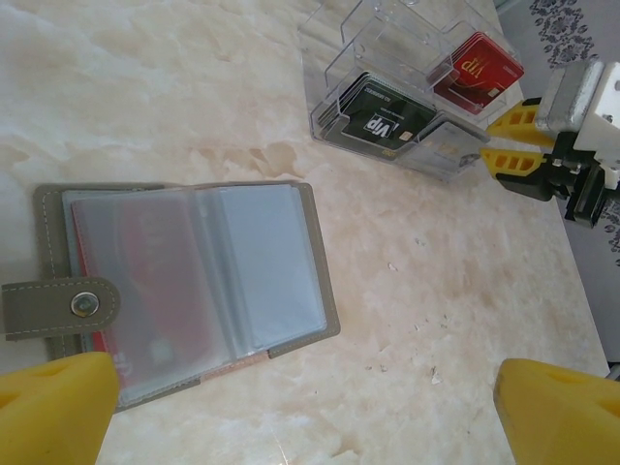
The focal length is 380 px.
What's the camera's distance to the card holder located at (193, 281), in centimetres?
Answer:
approximately 19.3 cm
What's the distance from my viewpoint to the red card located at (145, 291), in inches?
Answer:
approximately 7.0 in
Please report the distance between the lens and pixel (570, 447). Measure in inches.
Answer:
approximately 2.7 in
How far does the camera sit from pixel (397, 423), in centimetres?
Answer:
approximately 26.9 cm
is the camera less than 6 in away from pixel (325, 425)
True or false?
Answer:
false
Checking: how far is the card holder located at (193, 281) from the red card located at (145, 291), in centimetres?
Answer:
approximately 2.4 cm
